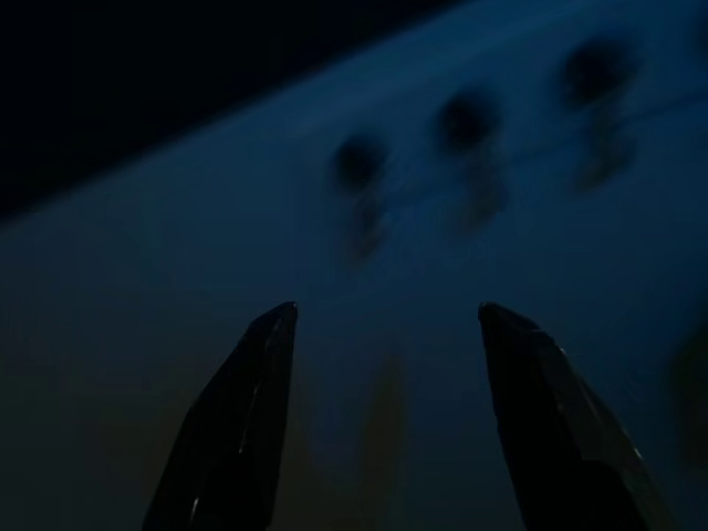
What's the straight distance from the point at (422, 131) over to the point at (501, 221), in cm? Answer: 5cm
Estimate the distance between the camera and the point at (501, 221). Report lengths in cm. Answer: 18cm
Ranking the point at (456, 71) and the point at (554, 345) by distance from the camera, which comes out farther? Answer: the point at (456, 71)
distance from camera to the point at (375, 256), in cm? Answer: 20cm
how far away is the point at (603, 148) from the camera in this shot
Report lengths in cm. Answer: 17cm
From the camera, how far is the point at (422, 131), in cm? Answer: 19cm
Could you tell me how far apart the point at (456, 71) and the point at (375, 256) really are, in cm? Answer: 8cm
